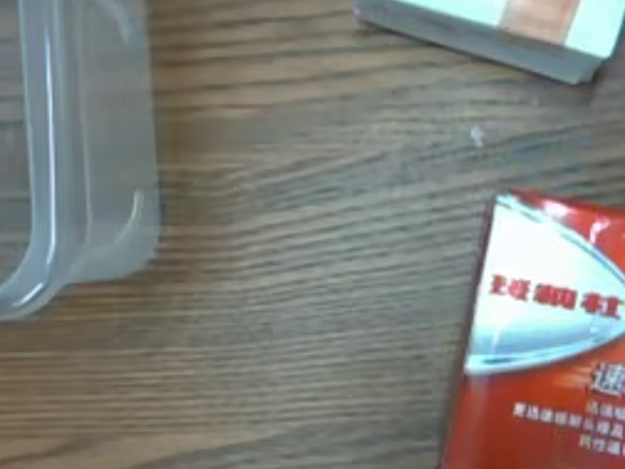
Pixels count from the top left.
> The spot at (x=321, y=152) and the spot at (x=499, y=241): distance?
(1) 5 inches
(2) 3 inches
2
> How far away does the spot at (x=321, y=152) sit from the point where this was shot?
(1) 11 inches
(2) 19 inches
1
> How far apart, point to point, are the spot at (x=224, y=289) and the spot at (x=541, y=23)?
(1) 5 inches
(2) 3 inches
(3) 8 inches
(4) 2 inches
1
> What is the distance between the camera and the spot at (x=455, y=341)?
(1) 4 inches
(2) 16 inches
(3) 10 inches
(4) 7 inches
3
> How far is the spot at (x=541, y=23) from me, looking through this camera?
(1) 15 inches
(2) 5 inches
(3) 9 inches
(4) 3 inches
3
